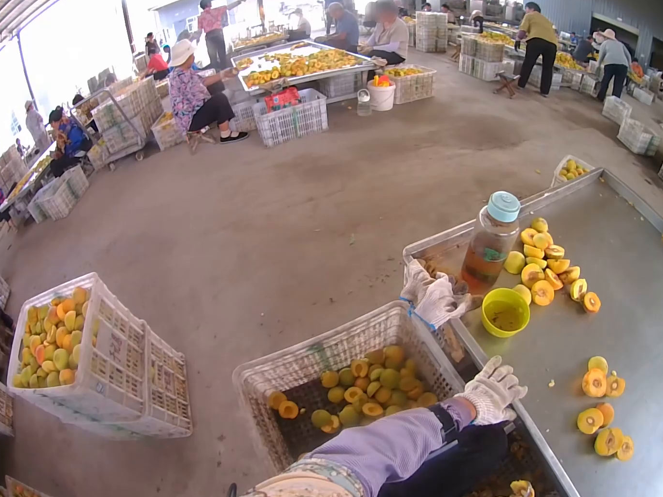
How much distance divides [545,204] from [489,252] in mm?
493

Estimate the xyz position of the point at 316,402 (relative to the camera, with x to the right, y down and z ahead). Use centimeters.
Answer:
(-6.2, 51.4, 89.3)

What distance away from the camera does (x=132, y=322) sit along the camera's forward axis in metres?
0.784

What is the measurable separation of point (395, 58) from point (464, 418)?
10.541 ft

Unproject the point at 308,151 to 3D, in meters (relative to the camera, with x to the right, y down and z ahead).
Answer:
(-0.173, -0.675, 2.005)

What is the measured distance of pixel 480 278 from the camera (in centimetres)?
62.0

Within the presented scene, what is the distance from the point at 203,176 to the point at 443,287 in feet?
6.284

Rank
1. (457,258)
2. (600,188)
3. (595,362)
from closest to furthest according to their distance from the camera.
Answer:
1. (595,362)
2. (457,258)
3. (600,188)

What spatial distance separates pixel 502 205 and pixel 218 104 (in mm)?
2254

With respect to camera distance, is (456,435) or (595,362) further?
(595,362)

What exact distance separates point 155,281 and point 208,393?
0.691 meters

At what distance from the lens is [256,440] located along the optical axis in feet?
1.959

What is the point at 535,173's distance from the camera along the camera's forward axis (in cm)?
156.5

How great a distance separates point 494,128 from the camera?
2027 millimetres

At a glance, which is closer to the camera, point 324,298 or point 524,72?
point 324,298

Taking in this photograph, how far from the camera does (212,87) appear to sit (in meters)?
2.091

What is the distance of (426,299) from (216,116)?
7.332 feet

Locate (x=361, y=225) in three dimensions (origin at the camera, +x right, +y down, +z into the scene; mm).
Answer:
(145, -110, 1426)

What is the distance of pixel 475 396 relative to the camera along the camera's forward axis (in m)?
0.408

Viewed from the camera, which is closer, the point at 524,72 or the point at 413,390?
the point at 413,390

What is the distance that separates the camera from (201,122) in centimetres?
209.4

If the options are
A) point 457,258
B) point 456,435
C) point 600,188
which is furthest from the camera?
point 600,188

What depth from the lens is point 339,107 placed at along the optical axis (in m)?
2.555
